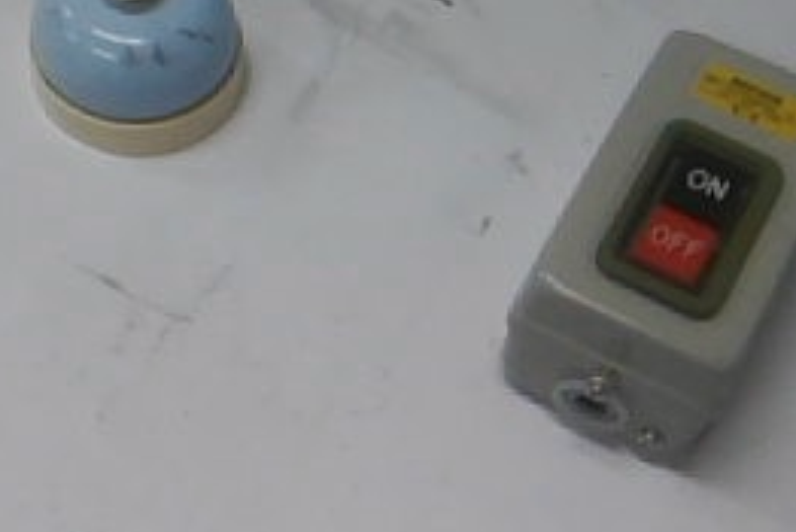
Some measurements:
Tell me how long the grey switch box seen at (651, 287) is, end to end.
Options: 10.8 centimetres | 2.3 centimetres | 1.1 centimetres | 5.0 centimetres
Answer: 10.8 centimetres
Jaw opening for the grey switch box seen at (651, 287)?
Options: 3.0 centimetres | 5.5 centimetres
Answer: 5.5 centimetres
